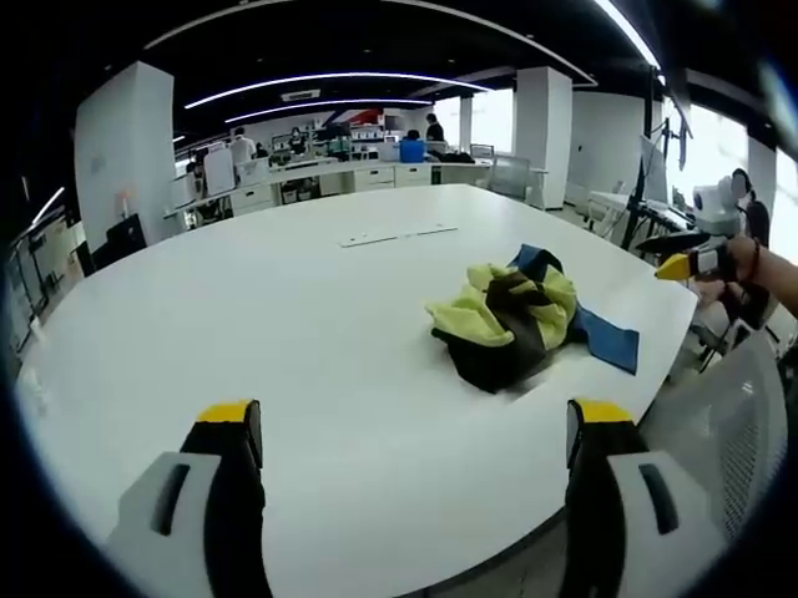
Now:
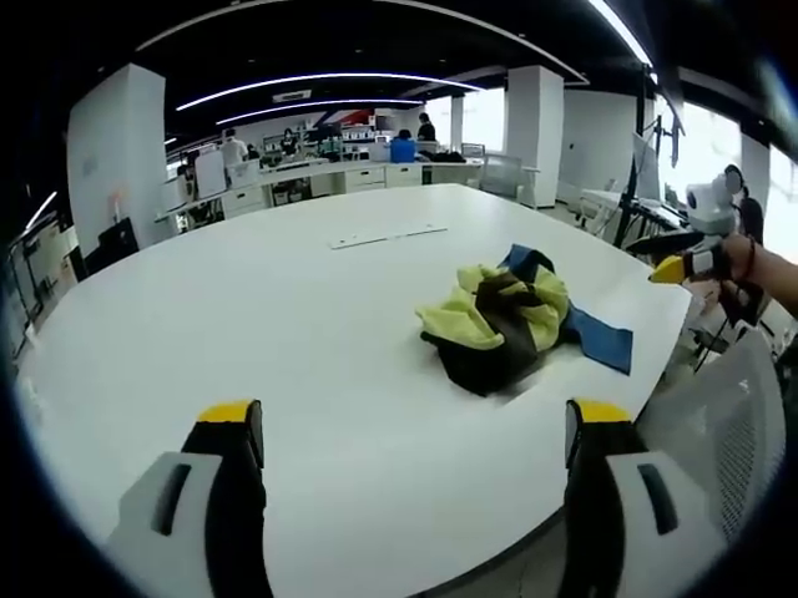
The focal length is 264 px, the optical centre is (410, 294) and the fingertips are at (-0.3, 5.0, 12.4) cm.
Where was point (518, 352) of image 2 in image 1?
[527, 350]
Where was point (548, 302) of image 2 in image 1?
[556, 301]
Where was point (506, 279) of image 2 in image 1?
[516, 278]
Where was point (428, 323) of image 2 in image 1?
[439, 320]
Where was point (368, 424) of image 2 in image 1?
[377, 419]
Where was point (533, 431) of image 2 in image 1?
[539, 429]
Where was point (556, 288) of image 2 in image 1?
[565, 288]
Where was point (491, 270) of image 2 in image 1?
[501, 270]
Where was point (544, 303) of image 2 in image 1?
[552, 302]
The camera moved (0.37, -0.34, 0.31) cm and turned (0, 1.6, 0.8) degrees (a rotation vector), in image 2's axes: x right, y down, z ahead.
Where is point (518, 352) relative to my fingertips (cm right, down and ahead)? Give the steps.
Match in image 1: (527, 350)
Lens distortion: small
Corrected for the turn = (527, 350) rotated by (0, -1.6, -0.8) degrees = (519, 348)
Parallax in y = 348 − 352 = -4 px, too small to triangulate
Depth by eye ≈ 24.2 cm
Right of the camera ≈ 10.7 cm
Down from the camera ≈ 5.7 cm
From the fingertips = (right, down, depth) − fingertips = (10.7, 5.7, 24.2) − (-0.3, 5.0, 12.4) = (11.0, 0.7, 11.8) cm
Would closing now pinch that exact spot? no
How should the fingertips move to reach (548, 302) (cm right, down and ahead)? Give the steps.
Match in image 1: (556, 301)
Lens distortion: too large to triangulate
Depth by eye ≈ 28.3 cm
Right of the camera ≈ 16.3 cm
Down from the camera ≈ 0.9 cm
From the fingertips = (right, down, depth) − fingertips = (16.3, 0.9, 28.3) − (-0.3, 5.0, 12.4) = (16.6, -4.1, 15.9) cm
Would closing now pinch that exact spot? no
